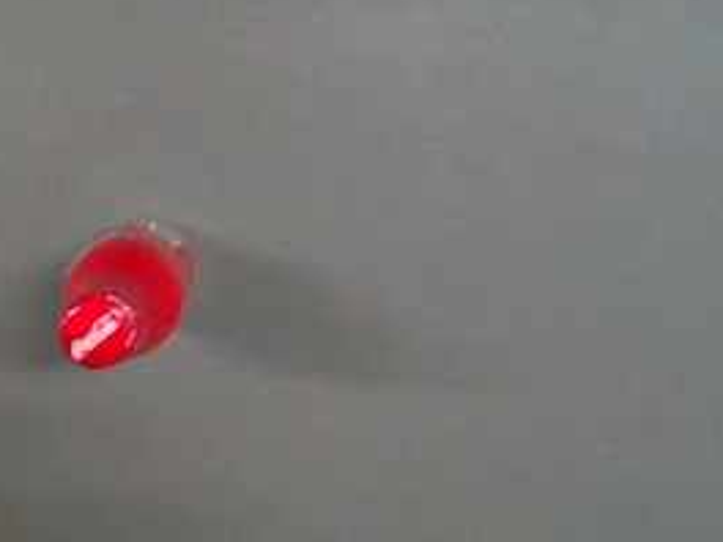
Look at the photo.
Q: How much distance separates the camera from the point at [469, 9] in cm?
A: ~55.0 cm
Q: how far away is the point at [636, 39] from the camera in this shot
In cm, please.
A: ~56.3 cm
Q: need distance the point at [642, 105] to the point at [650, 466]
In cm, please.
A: ~19.1 cm
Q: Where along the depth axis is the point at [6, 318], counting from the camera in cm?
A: ~54.2 cm
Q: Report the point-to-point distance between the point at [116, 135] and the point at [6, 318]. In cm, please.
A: ~11.4 cm
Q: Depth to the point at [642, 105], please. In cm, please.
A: ~56.9 cm
